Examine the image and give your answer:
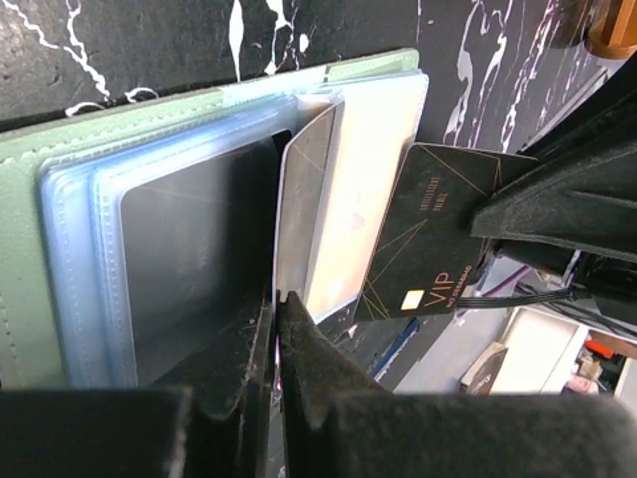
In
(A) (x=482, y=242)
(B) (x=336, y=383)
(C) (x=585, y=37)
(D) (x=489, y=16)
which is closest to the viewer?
(B) (x=336, y=383)

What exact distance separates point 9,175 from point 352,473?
0.08 meters

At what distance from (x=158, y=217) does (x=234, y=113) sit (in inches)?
1.26

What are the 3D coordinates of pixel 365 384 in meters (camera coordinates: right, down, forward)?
(0.007, 0.023, 0.085)

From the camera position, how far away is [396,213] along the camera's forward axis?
0.20 m

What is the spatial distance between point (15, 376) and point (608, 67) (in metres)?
0.68

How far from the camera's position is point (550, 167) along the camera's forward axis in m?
0.19

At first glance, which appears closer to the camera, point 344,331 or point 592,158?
point 592,158

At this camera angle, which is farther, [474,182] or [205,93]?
[474,182]

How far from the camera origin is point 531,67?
0.34 meters

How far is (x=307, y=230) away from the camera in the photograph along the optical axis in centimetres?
16.4

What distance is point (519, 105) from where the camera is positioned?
0.36 meters

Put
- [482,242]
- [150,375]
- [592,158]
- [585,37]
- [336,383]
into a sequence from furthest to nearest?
[585,37] > [482,242] > [592,158] > [150,375] > [336,383]

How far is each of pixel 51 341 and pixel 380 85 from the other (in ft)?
0.39

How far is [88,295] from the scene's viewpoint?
0.344ft

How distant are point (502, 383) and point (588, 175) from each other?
68.4 cm

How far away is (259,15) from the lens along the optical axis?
12.0cm

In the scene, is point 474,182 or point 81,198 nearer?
point 81,198

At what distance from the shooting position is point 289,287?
0.16 metres

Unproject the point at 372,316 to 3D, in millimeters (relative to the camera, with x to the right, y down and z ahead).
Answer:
(23, 34, 232)

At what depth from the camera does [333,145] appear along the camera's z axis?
6.22 inches

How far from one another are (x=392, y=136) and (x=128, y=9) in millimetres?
111

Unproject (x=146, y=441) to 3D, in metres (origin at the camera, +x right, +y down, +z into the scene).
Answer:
(-0.011, 0.013, 0.032)
